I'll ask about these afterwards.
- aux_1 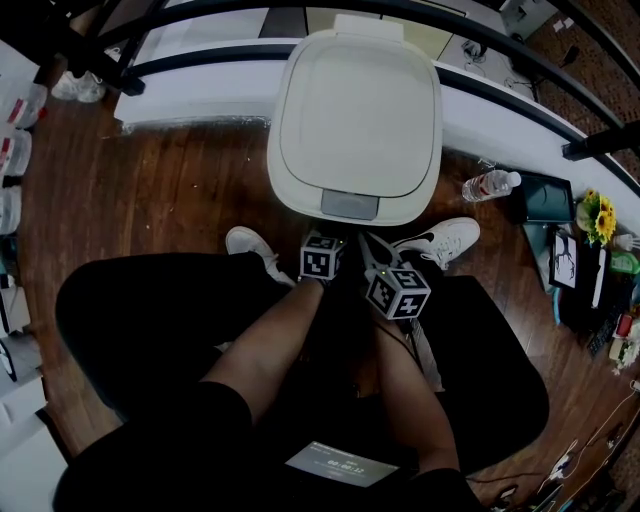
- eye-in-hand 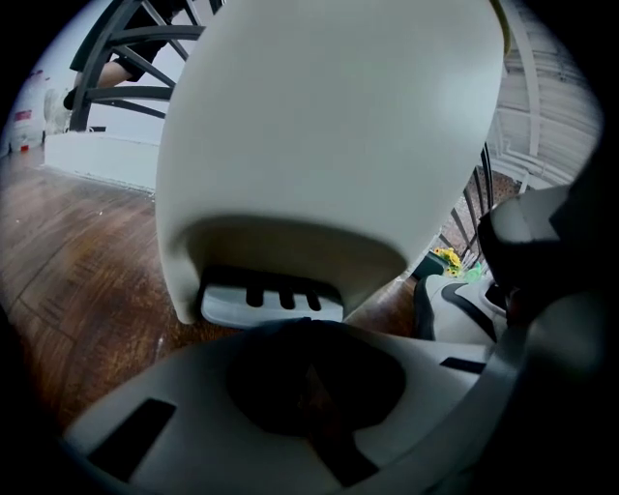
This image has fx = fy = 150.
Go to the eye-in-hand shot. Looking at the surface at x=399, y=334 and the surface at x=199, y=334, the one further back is the surface at x=399, y=334.
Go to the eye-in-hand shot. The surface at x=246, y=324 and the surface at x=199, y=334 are 4.0 centimetres apart.
